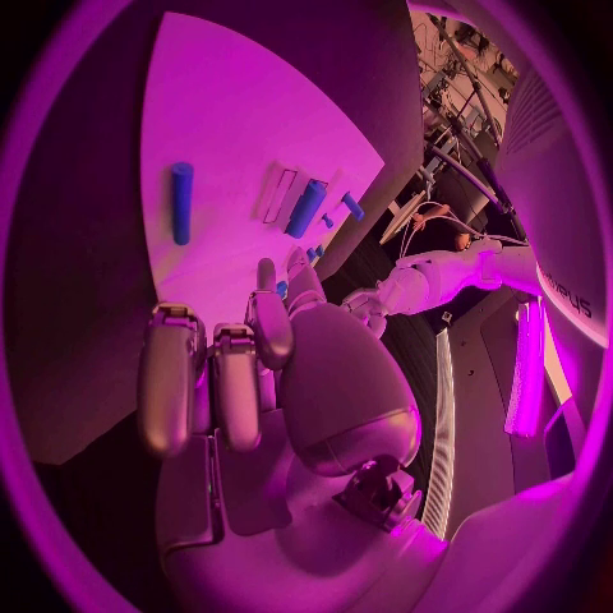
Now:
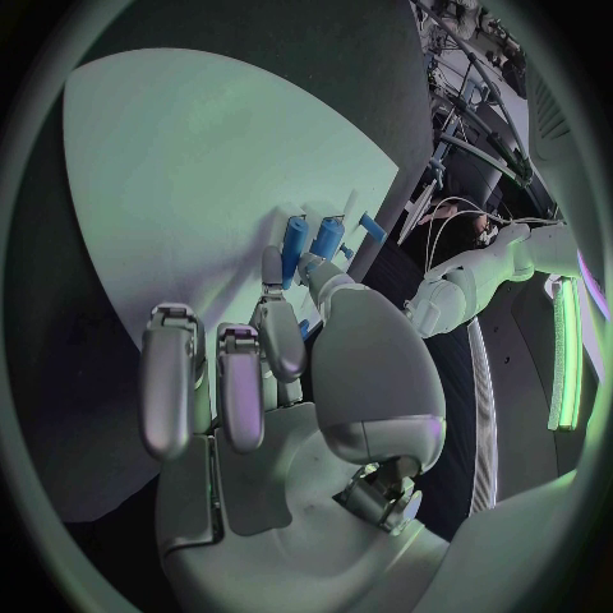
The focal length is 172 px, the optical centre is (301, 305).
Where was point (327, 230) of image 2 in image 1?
[312, 189]
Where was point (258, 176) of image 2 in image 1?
[269, 133]
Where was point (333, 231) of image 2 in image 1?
[317, 192]
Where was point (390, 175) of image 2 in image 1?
[375, 167]
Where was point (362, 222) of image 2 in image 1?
[345, 200]
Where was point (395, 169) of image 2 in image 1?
[381, 163]
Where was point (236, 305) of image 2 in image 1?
[231, 235]
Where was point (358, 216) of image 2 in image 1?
[341, 193]
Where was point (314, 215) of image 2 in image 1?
[304, 174]
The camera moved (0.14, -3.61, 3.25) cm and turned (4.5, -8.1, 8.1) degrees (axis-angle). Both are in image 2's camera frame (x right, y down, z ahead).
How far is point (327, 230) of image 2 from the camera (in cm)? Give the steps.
In image 1: (312, 189)
Lens distortion: too large to triangulate
Estimated depth ≈ 13.4 cm
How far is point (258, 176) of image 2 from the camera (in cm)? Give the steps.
In image 1: (269, 133)
Lens distortion: too large to triangulate
Estimated depth ≈ 8.5 cm
